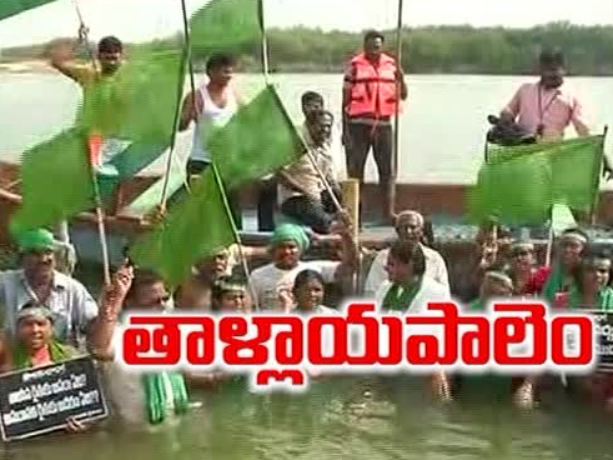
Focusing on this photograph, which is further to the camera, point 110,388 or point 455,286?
point 455,286

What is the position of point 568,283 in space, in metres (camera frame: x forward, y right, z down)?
(7.14, 1.54, 0.31)

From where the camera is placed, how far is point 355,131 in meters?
10.3

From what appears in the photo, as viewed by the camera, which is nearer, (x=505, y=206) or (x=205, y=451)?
(x=205, y=451)

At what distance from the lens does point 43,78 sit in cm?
936

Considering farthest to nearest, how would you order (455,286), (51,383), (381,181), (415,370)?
(381,181) > (455,286) > (415,370) > (51,383)

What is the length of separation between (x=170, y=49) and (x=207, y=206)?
1.08 metres

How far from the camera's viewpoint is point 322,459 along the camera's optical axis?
6609 millimetres

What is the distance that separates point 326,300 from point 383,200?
108 inches

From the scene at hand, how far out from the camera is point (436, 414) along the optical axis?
7.31 meters

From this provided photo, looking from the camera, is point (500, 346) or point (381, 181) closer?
point (500, 346)

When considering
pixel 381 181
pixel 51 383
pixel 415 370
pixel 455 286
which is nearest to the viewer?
pixel 51 383

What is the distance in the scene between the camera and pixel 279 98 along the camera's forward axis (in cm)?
775

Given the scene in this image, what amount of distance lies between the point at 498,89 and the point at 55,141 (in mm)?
33996

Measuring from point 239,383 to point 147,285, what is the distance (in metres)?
0.93

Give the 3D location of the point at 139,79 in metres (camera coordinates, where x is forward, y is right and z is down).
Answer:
(7.34, -1.00, -0.90)

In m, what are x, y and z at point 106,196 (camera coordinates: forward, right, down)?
(9.59, -1.55, -0.26)

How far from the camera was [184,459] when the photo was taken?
21.6ft

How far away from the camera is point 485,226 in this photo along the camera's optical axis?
8.27 meters

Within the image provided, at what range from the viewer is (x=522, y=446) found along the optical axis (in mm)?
6724

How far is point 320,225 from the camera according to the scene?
9432mm

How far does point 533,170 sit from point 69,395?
10.9ft

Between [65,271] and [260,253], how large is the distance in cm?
154
